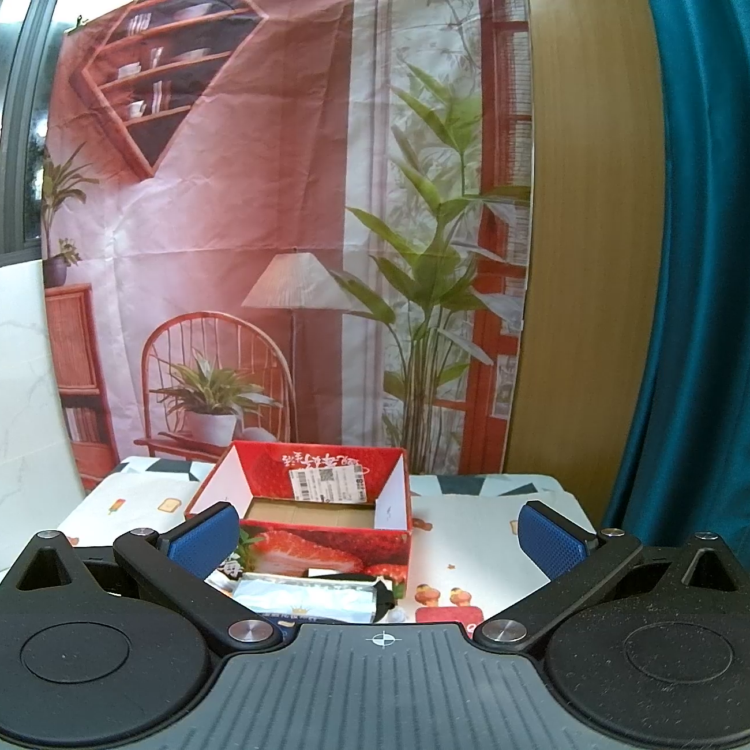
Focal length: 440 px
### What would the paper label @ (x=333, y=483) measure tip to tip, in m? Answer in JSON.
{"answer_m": 0.128}

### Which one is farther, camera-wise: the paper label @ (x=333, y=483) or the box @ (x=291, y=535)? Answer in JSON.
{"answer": "paper label"}

